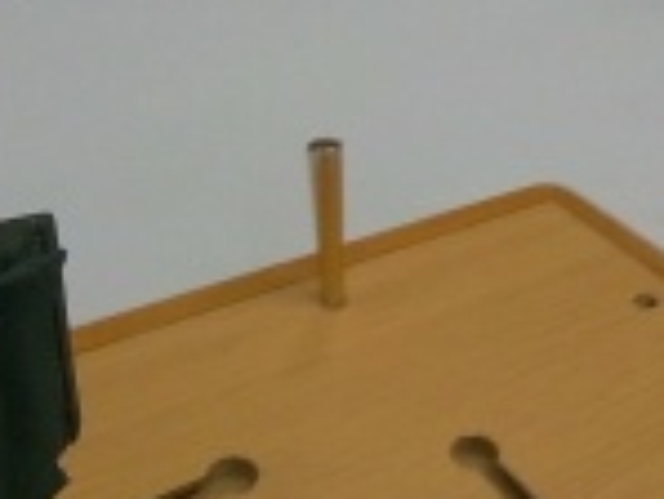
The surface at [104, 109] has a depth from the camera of 0.369 m.
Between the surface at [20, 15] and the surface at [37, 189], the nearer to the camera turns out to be the surface at [37, 189].
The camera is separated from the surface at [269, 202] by 0.314 m.
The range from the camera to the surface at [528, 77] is 0.392 m.
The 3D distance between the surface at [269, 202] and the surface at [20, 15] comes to 0.201 m.
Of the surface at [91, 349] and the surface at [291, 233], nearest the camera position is the surface at [91, 349].
